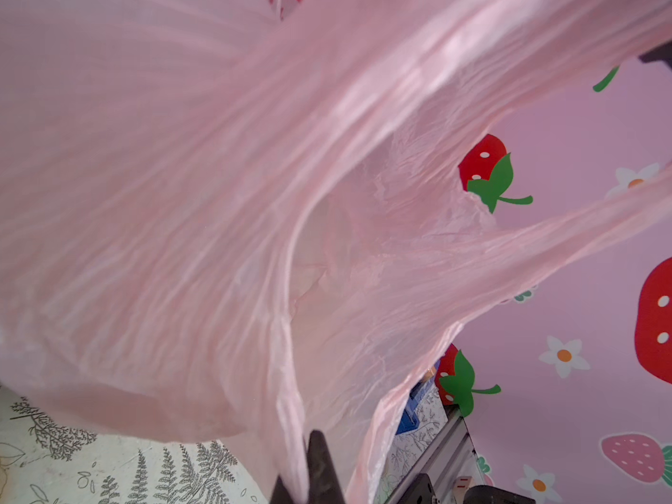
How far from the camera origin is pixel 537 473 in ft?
1.88

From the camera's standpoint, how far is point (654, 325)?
495 mm

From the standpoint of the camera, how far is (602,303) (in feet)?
1.73

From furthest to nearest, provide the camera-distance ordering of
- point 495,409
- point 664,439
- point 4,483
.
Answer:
point 495,409 > point 664,439 > point 4,483

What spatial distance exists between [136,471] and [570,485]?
656 mm

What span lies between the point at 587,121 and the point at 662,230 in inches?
7.12

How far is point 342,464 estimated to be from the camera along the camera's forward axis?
0.615 feet

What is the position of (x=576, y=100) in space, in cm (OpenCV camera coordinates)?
(37.5, -22.2, 55.2)

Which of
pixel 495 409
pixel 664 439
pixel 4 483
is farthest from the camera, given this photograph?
pixel 495 409

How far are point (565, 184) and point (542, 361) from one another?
275mm

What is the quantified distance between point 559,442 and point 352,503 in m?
0.54

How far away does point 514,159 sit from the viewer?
59.9 centimetres

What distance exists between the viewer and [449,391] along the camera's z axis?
2.163ft

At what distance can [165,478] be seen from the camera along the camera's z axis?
0.22m

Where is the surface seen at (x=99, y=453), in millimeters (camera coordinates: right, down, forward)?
(-159, 126, 197)

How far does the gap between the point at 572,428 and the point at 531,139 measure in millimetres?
450

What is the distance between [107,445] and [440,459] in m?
0.49

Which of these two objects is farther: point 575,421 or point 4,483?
point 575,421

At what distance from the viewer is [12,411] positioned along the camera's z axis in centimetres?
17.2

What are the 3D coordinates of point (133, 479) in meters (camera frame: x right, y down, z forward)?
(-0.142, 0.148, 0.206)

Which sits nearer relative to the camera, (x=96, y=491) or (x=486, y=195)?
(x=96, y=491)

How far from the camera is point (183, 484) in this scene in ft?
0.75
